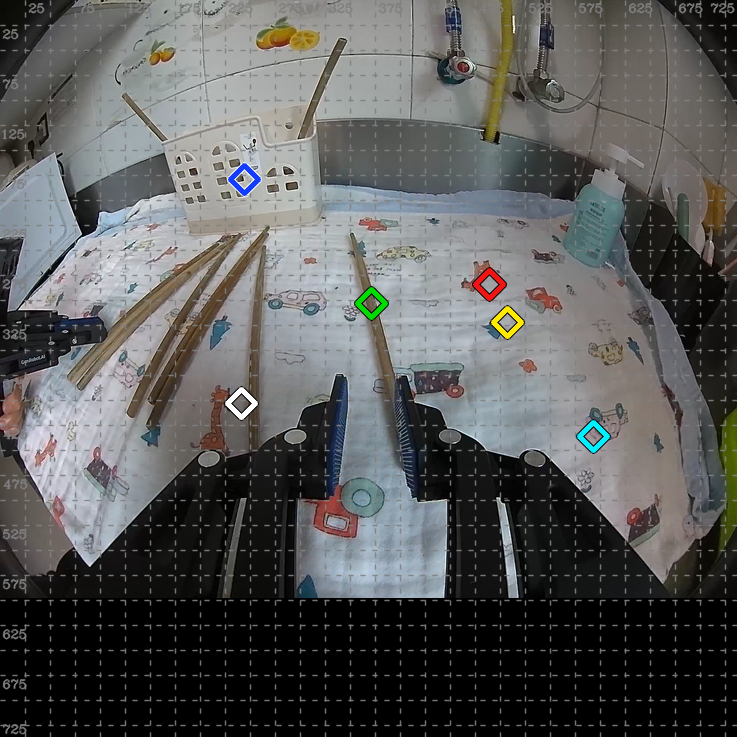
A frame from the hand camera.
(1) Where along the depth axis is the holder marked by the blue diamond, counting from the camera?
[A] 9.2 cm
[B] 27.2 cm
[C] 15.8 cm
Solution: [B] 27.2 cm
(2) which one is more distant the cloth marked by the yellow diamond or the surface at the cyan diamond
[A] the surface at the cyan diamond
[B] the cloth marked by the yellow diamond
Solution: [B] the cloth marked by the yellow diamond
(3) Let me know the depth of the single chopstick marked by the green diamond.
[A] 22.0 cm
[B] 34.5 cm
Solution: [A] 22.0 cm
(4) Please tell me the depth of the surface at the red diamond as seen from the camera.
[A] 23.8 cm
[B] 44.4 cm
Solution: [A] 23.8 cm
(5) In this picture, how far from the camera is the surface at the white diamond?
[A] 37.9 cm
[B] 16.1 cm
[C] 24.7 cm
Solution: [B] 16.1 cm
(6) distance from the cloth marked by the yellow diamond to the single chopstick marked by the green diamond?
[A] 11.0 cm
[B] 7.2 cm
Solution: [A] 11.0 cm
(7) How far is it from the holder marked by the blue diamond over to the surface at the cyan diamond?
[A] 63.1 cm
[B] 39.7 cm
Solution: [B] 39.7 cm
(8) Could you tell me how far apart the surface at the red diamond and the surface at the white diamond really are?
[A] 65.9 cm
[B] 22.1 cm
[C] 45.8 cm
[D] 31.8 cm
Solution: [B] 22.1 cm
